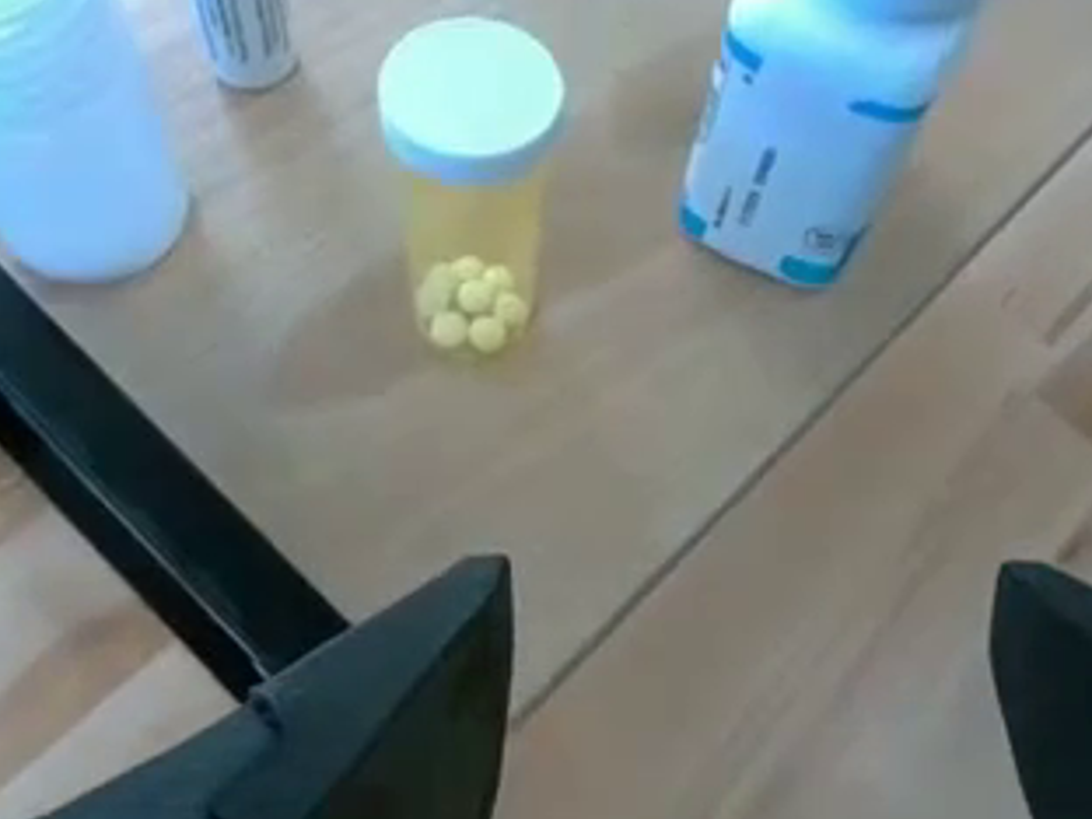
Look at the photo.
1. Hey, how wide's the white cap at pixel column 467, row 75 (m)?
roughly 0.025 m
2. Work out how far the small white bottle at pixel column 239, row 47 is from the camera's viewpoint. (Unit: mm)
roughly 221 mm
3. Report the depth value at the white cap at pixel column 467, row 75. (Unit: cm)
roughly 16.2 cm
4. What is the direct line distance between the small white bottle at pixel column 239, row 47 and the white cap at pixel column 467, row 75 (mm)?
roughly 84 mm
